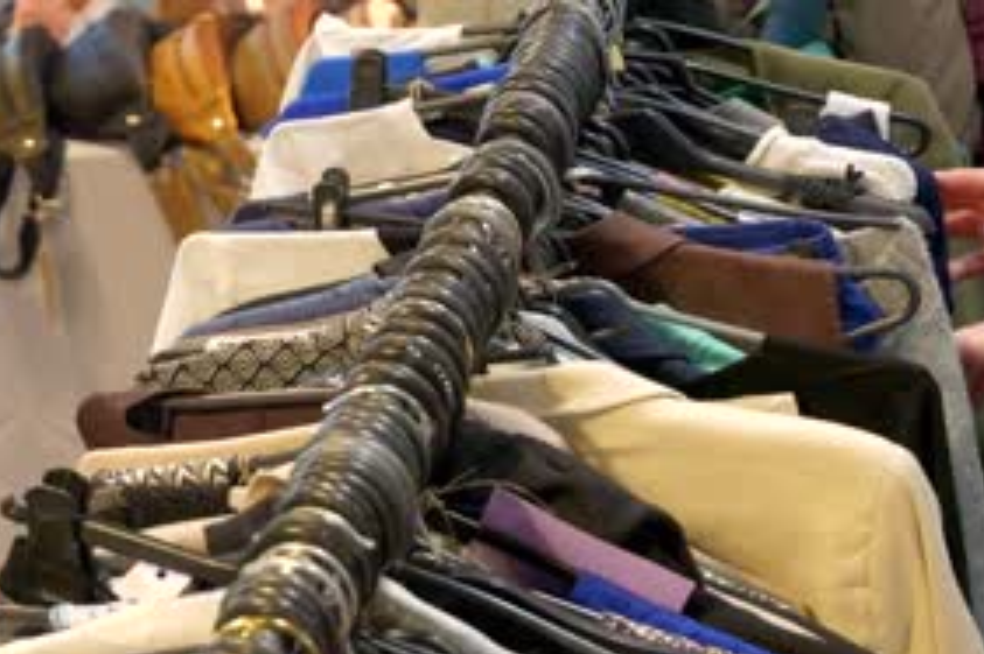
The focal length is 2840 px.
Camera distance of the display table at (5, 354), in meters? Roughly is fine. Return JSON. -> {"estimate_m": 2.92}
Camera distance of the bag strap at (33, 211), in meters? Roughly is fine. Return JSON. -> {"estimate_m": 2.84}
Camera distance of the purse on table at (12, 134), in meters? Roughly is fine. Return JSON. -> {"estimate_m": 2.81}
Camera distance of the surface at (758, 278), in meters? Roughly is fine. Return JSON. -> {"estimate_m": 1.69}
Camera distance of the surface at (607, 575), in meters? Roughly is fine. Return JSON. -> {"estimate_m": 1.53}
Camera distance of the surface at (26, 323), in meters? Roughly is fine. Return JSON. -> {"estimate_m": 2.91}
